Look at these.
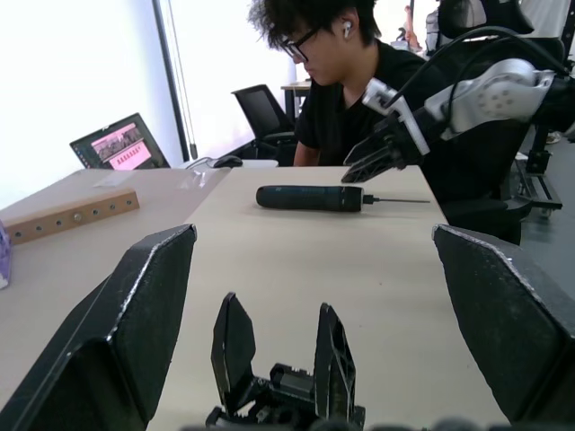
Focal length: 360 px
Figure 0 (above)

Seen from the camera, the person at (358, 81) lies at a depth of 80.0 centimetres.
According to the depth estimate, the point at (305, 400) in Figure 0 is 19.9 centimetres from the camera.
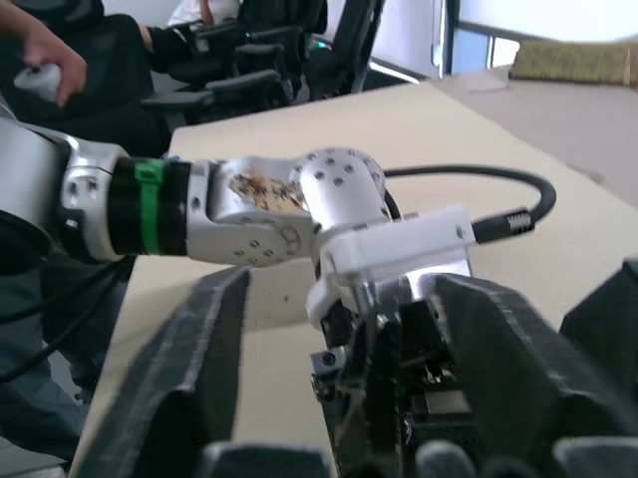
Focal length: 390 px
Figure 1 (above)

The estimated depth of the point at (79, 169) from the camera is 19.9 centimetres.
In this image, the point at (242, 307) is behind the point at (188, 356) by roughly 3.0 centimetres.
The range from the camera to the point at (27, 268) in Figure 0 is 46.9 centimetres.
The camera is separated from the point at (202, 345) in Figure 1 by 6.3 centimetres.
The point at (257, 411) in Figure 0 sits 20.0 centimetres from the camera.
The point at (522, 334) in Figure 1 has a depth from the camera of 6.6 centimetres.
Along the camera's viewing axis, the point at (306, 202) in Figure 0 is 56.3 centimetres out.
